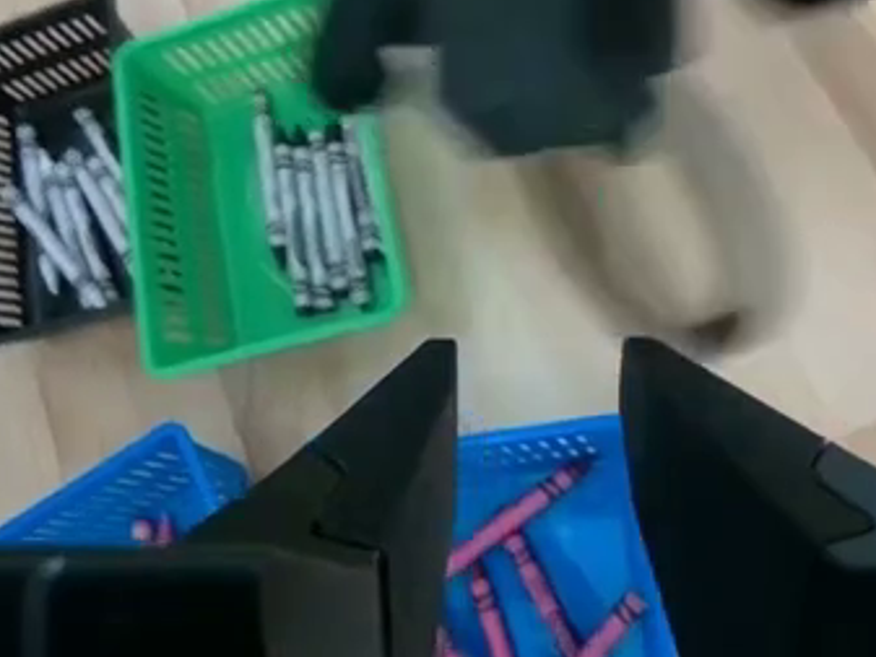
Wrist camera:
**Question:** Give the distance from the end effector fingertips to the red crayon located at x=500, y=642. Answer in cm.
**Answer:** Around 25.6cm, I'd say.

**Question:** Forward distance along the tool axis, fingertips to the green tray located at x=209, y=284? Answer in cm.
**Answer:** Around 25.1cm forward.

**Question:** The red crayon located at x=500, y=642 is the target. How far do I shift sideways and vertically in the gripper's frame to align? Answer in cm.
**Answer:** Shift 0.3cm right and 20.8cm down.

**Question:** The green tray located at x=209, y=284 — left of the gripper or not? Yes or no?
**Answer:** Yes.

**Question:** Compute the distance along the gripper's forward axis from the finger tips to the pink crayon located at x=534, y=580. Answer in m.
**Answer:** Approx. 0.160m.

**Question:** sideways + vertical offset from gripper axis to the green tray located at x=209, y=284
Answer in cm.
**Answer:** Move 12.7cm left and 10.4cm down.

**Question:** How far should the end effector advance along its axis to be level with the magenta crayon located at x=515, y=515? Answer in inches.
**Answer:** Around 6.6in forward.

